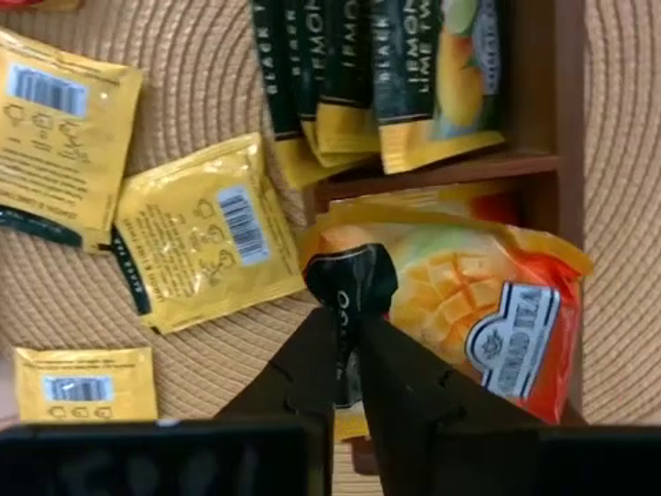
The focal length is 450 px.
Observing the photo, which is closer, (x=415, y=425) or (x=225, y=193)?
(x=415, y=425)

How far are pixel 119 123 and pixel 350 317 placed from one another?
0.411 ft

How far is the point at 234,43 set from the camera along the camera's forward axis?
16.3 cm

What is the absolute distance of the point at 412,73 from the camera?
10.5 centimetres

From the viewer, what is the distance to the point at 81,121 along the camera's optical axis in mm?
164

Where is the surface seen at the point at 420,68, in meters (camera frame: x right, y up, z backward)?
(0.021, 0.042, -0.106)

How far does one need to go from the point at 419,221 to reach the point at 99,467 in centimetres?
7.8

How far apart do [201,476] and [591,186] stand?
18.2 cm

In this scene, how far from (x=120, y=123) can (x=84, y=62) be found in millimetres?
24

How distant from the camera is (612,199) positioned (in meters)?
0.176

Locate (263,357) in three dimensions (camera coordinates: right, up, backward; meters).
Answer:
(-0.029, -0.048, -0.194)

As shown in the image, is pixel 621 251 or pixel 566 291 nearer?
pixel 566 291

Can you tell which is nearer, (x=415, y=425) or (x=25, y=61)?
(x=415, y=425)

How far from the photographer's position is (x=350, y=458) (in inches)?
8.09

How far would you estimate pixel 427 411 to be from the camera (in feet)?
0.206

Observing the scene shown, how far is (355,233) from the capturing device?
0.099 metres

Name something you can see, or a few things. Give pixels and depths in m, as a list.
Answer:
- orange sachet (486, 312): 0.096 m
- brown tray (569, 150): 0.130 m

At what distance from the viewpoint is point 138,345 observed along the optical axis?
192 millimetres
